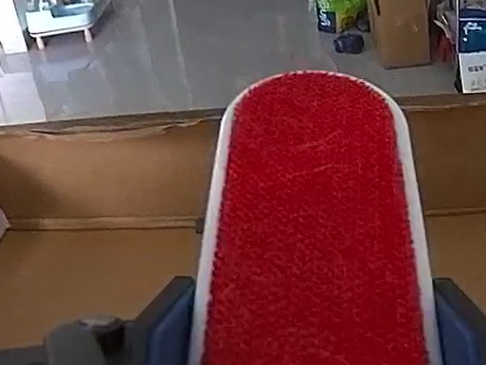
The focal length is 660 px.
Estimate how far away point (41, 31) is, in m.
2.67
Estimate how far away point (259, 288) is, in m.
0.13
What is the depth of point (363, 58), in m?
2.30
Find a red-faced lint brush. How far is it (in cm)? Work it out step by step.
Location: (312, 260)
Opposite edges: (198, 268), (434, 290)
Size in the image = √((434 − 198)² + (290 − 268)²) = 237 px
Actual size ≈ 4.8 cm
Depth = focal length × actual size ÷ size in the image = 660 × 4.8 ÷ 237 = 13.4 cm
